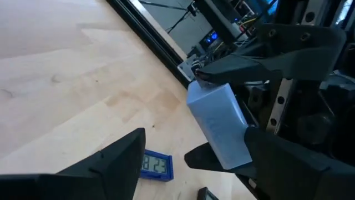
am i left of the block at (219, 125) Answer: yes
